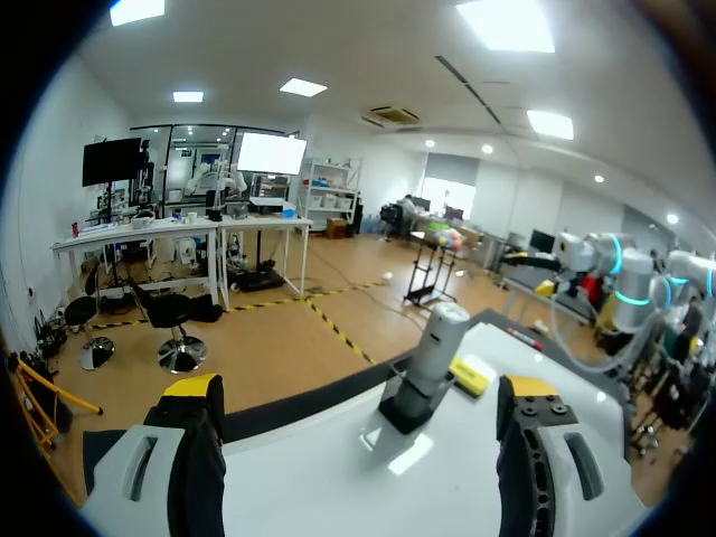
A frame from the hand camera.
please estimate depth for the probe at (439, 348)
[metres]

0.257 metres

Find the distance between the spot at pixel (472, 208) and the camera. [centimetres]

474.4 centimetres

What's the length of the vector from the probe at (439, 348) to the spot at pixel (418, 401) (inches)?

3.3 inches

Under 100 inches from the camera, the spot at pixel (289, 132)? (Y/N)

N

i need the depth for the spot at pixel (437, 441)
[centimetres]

28.3 centimetres

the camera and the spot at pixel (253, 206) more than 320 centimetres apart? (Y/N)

N

